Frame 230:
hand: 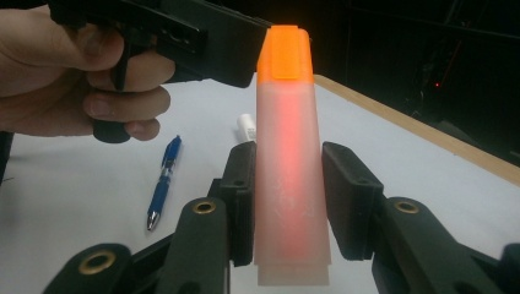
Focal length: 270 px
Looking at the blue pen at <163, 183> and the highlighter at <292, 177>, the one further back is the blue pen.
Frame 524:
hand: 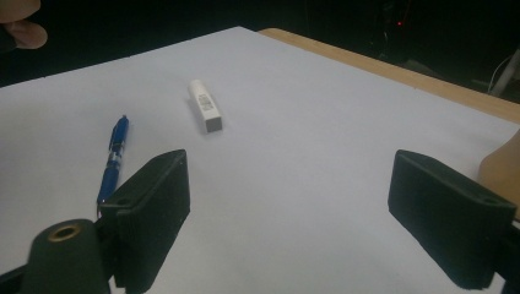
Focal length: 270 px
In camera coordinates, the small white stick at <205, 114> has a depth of 29 cm.
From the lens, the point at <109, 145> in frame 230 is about 32 cm away.
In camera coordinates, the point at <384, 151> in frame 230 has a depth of 36 cm.
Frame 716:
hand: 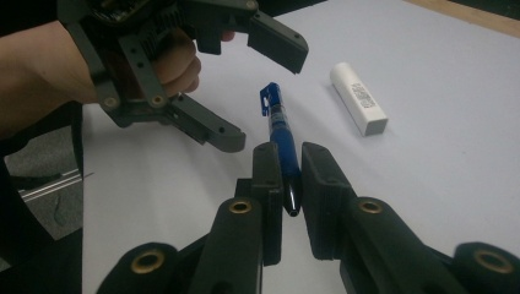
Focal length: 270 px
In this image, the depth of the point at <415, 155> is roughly 22 cm.
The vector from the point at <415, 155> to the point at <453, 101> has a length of 9 cm.
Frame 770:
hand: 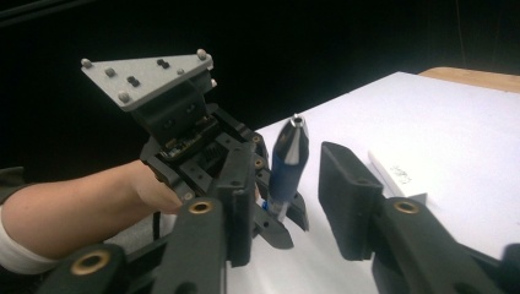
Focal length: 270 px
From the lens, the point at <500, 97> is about 37 cm away.
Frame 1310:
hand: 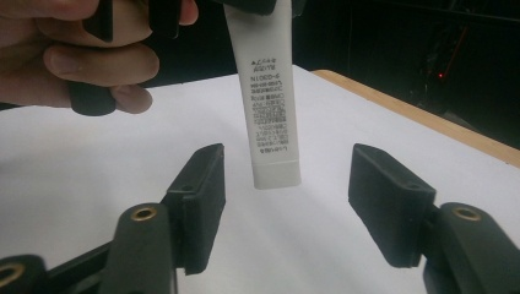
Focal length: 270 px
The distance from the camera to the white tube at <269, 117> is 10 cm.
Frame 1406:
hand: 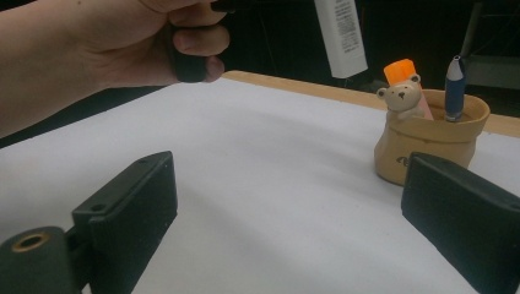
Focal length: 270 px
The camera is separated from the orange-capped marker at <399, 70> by 24 cm.
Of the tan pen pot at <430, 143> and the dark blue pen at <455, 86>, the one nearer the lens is the dark blue pen.
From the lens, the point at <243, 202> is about 27 cm away.
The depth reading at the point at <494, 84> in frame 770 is 43 cm.
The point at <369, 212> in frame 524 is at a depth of 21 cm.
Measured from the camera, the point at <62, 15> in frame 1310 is 10 cm away.
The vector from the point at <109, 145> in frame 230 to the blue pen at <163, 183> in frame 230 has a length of 11 cm.
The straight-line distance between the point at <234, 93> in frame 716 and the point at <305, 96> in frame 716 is 8 cm.
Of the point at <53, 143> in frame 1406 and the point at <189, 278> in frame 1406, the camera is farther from the point at <53, 143> in frame 1406.
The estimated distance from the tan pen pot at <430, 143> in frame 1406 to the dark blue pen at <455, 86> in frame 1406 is 6 cm.
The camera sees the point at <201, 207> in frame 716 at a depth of 20 cm.
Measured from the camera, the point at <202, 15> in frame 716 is 17 cm away.
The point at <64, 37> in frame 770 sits 52 cm from the camera.
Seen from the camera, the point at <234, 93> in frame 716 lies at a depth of 30 cm.
